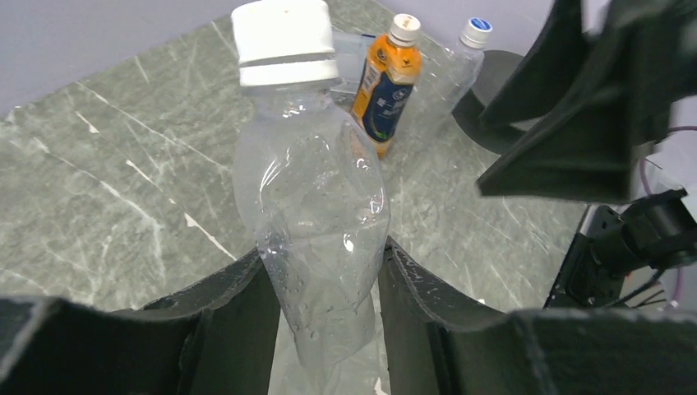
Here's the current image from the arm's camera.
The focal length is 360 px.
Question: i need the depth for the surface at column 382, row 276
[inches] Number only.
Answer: 5.1

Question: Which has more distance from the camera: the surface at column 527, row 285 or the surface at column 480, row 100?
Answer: surface at column 480, row 100

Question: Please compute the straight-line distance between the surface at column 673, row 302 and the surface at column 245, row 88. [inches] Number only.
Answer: 27.0

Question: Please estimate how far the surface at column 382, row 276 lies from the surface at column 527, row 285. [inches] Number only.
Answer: 17.4

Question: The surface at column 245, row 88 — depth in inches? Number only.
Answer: 4.2

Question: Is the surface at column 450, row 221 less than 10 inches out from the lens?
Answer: no

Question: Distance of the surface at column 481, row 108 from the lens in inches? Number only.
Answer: 22.7

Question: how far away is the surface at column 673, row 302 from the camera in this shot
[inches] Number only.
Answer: 20.5

